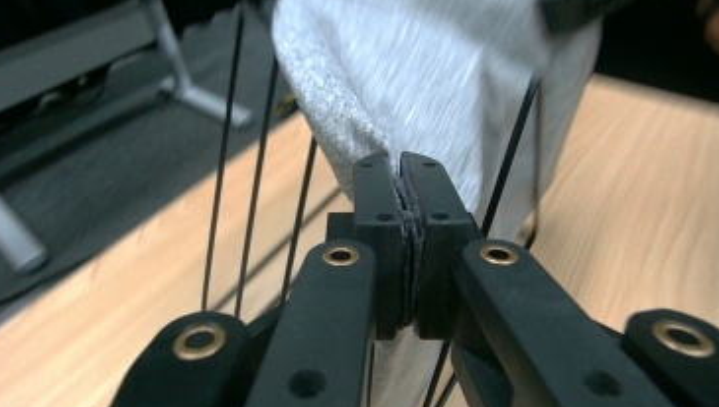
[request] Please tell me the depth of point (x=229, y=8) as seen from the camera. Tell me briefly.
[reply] Close to 223.3 cm.
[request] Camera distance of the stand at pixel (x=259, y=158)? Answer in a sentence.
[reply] The camera is 38.2 cm from the stand at pixel (x=259, y=158).
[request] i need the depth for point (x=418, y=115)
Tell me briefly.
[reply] Approximately 16.4 cm.
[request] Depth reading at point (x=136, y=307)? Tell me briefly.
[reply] Roughly 29.4 cm.
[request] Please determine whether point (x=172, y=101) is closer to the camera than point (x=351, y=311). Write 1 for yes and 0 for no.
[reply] 0
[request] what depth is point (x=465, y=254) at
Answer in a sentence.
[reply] That's 7.8 cm.
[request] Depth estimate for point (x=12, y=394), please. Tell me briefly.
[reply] Roughly 25.6 cm.
